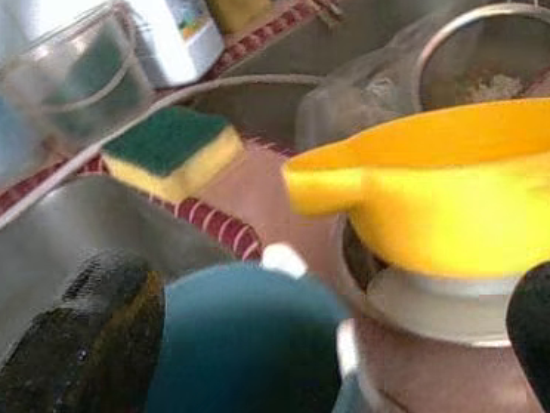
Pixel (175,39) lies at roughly 57 centimeters from the camera.
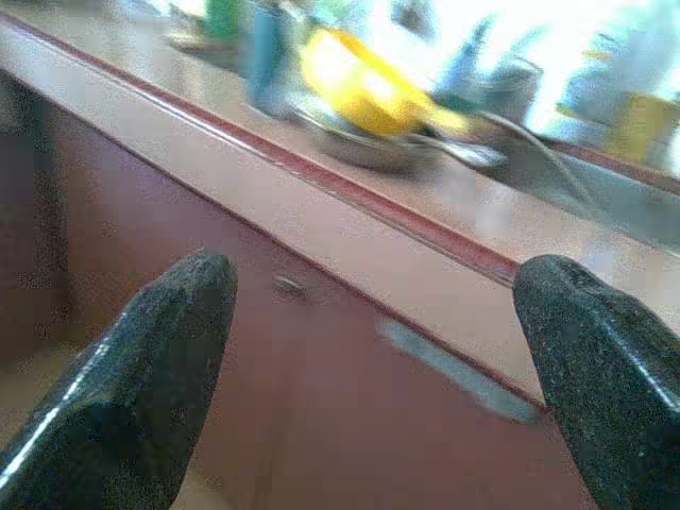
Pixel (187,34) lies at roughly 81 centimeters from the camera.
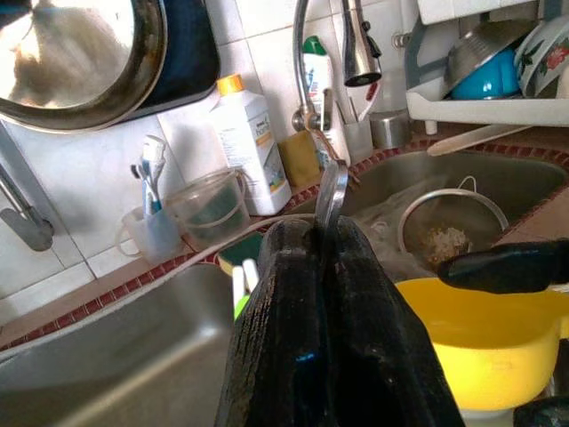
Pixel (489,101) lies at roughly 61 centimeters from the camera.
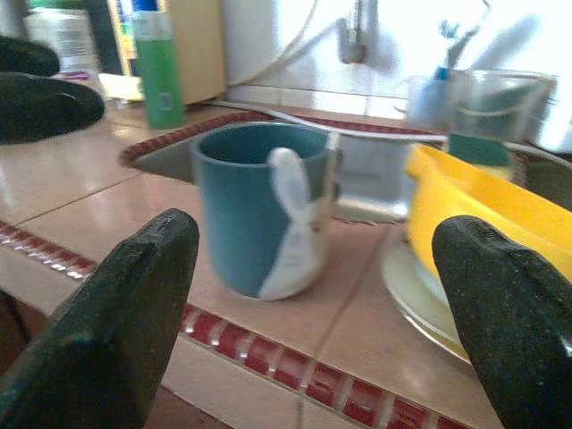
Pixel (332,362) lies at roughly 19 centimeters from the camera.
